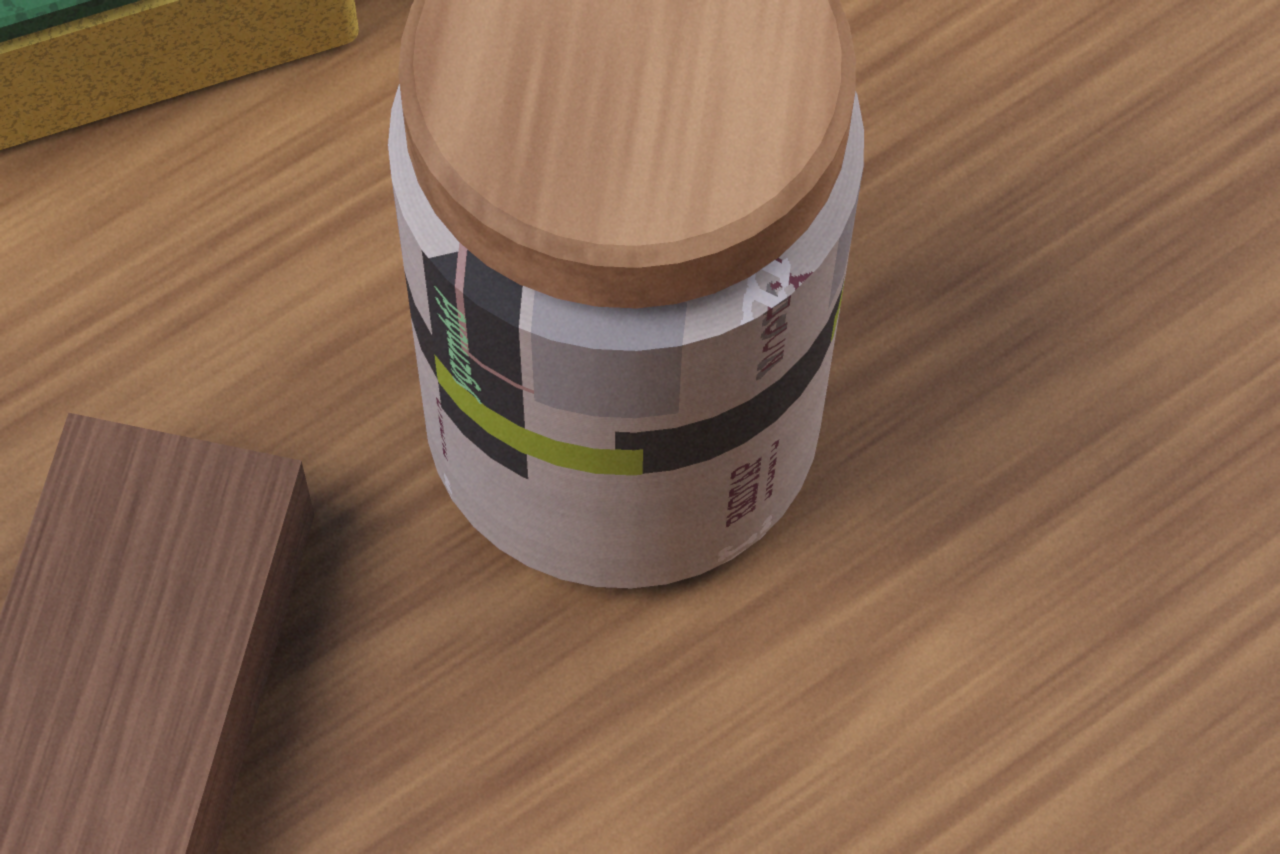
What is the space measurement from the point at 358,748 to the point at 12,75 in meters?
0.124

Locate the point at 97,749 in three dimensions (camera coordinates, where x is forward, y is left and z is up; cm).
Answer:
(41.1, 7.9, -4.7)

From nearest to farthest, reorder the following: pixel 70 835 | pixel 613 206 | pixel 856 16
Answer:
pixel 613 206, pixel 70 835, pixel 856 16

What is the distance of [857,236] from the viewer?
47.3cm

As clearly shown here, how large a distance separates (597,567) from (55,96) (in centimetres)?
12.4

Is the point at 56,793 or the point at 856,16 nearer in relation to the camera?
the point at 56,793

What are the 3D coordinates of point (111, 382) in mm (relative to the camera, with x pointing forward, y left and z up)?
(460, 86, 7)

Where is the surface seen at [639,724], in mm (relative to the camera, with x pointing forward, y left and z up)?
(436, 0, -46)

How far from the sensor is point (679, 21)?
36.1 cm

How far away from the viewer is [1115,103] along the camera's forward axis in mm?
484

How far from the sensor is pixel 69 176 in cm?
47.6

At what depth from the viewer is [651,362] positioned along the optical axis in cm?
36.7

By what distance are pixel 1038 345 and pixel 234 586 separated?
139mm

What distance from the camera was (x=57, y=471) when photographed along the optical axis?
0.430 meters

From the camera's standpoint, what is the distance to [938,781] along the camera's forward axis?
1.420 feet

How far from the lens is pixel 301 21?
1.556 ft

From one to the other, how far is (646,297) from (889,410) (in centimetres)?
11.2

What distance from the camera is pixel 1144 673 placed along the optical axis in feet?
1.446

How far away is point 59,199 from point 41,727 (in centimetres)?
10.3

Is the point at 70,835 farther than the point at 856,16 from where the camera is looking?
No

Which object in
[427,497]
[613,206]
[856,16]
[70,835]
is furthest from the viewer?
[856,16]
